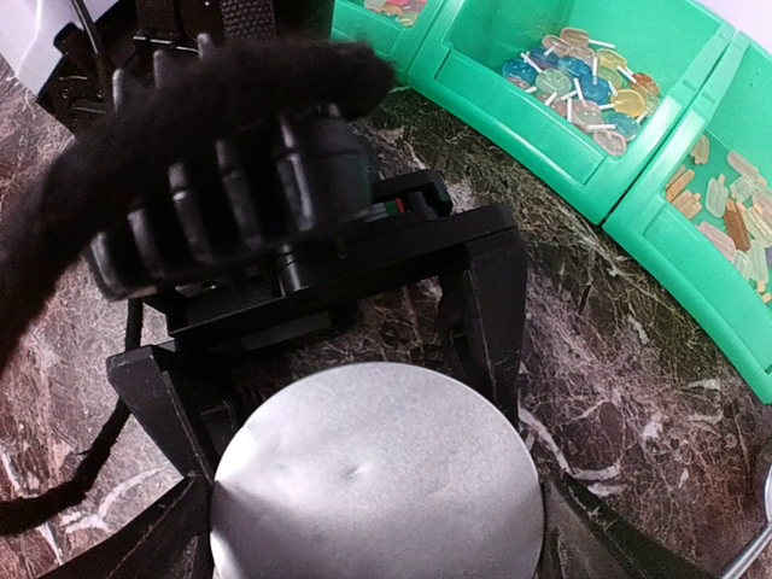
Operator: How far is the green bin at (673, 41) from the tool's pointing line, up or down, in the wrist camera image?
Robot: The vertical component of the green bin at (673, 41)'s offset from the gripper axis, in the wrist image, is 15.5 centimetres up.
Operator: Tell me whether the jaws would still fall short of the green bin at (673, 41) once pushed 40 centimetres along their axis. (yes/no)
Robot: no
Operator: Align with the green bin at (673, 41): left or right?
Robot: Measured against the claw, the green bin at (673, 41) lies right.
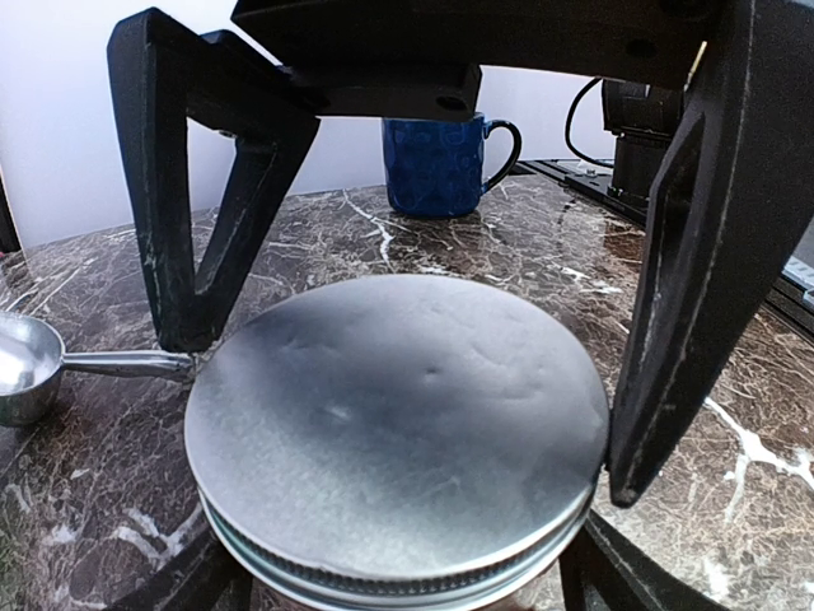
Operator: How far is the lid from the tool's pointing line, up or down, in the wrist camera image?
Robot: The vertical component of the lid's offset from the gripper axis, in the wrist image, is 4.1 centimetres up.
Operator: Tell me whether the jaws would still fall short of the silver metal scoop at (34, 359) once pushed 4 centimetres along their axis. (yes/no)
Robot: yes
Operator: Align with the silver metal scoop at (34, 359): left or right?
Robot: Measured against the claw, the silver metal scoop at (34, 359) lies left.
